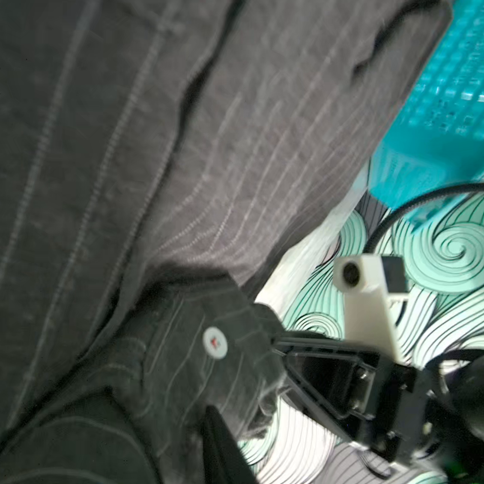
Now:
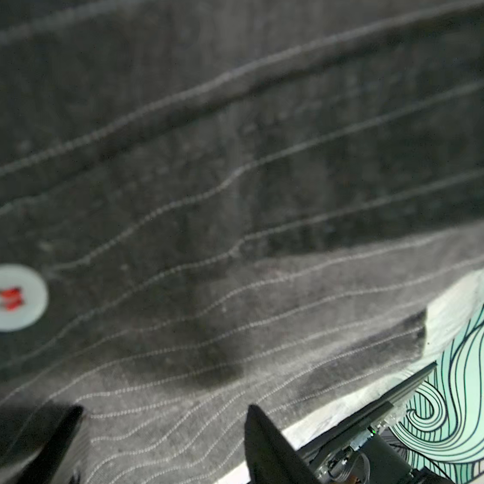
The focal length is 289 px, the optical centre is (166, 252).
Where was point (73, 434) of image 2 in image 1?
on the gripper
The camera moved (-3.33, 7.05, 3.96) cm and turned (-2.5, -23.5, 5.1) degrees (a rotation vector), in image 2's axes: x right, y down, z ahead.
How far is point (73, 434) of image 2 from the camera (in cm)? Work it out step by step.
Same point in image 1: it moves with the camera, so can't triangulate
Depth ~ 7.7 cm
